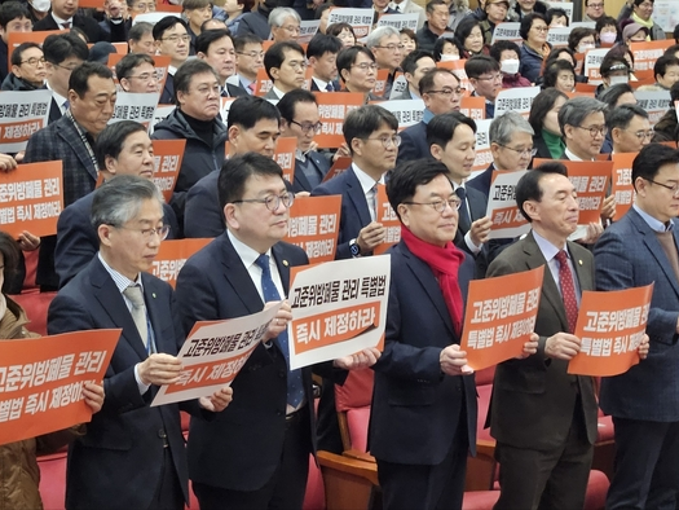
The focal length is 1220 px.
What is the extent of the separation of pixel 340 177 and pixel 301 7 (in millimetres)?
7565

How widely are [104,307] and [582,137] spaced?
3881mm

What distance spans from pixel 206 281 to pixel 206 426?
0.49 meters

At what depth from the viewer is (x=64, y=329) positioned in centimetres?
361

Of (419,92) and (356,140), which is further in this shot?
(419,92)

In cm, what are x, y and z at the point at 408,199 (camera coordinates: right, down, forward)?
(25, -20, 444)

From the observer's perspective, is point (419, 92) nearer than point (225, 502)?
No

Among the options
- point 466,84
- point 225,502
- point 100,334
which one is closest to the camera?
point 100,334

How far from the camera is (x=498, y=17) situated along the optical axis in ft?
43.9

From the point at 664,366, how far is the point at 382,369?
1.40 m

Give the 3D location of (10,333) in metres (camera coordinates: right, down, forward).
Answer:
(-0.94, 0.22, 3.48)

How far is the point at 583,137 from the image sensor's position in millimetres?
6821

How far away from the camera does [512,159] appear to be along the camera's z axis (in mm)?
6296

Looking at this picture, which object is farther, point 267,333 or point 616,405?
point 616,405

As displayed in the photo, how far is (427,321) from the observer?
4339mm

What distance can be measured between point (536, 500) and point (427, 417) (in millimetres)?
641

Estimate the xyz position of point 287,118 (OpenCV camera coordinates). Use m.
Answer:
(-0.27, -0.70, 6.25)

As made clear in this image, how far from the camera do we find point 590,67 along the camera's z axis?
37.3 feet

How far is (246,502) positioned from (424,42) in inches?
346

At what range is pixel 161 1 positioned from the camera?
13378 mm

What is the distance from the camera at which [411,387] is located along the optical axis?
433cm

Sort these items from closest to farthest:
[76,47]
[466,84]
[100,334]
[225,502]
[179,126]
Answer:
[100,334]
[225,502]
[179,126]
[76,47]
[466,84]

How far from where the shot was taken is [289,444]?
418 cm
